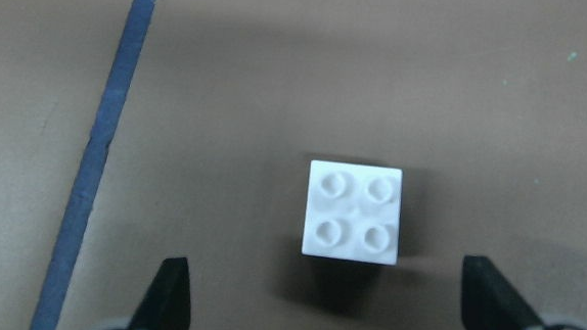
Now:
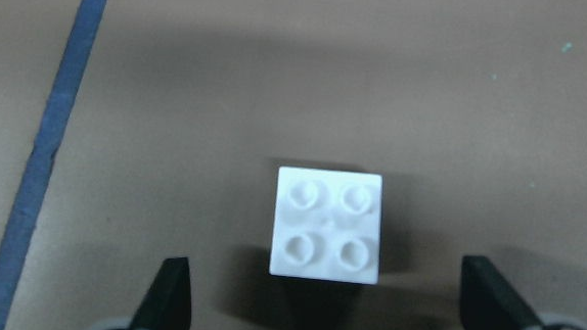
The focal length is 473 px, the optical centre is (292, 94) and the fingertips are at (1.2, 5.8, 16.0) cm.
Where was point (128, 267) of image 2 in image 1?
[174, 245]
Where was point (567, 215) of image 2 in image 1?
[567, 208]
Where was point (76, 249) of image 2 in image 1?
[128, 229]
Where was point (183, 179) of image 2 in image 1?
[223, 168]
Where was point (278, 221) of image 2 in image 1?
[310, 207]
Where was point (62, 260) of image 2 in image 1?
[116, 237]
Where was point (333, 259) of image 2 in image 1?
[358, 242]
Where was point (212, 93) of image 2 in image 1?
[250, 91]
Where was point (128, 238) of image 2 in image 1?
[174, 220]
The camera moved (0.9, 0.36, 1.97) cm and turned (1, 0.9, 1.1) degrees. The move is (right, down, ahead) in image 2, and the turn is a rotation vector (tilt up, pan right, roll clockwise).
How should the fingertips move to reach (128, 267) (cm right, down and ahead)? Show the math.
Match in image 1: (174, 245)
Lens distortion: small
Without the rotation = (174, 245) rotated by (-1, -0.9, -1.1) degrees = (168, 257)
Shift in x = 168 - 128 = 40 px
Pixels from centre = 168 - 292 = -124 px
Depth = (focal length * move right - pixels from centre * move ahead) / shift = (473 * 0.9 - (-124) * 1.97) / 40 = (425.7 - (-244.28)) / 40 = 669.98 / 40 = 16.7 cm
Right of the camera = (x - centre x) * depth / focal length = (128 - 292) * 16.7 / 473 = -5.8 cm
Down from the camera = (y - centre y) * depth / focal length = (267 - 94) * 16.7 / 473 = 6.1 cm
Offset = (right, down, depth) - fingertips = (-5.8, 6.1, 16.7) - (1.2, 5.8, 16.0) = (-7.0, 0.3, 0.7) cm
Would closing now pinch that exact spot? no
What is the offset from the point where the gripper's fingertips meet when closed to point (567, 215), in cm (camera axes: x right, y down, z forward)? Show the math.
Match in image 1: (567, 208)
Lens distortion: small
Without the rotation = (567, 208) rotated by (-1, -0.9, -1.1) degrees = (560, 210)
Shift in x = 560 - 567 = -7 px, too small to triangulate
Estimated depth: about 16.3 cm
Right of the camera = (x - centre x) * depth / focal length = (567 - 292) * 16.3 / 473 = 9.5 cm
Down from the camera = (y - centre y) * depth / focal length = (215 - 94) * 16.3 / 473 = 4.2 cm
Offset = (right, down, depth) - fingertips = (9.5, 4.2, 16.3) - (1.2, 5.8, 16.0) = (8.3, -1.6, 0.3) cm
Would closing now pinch that exact spot? no
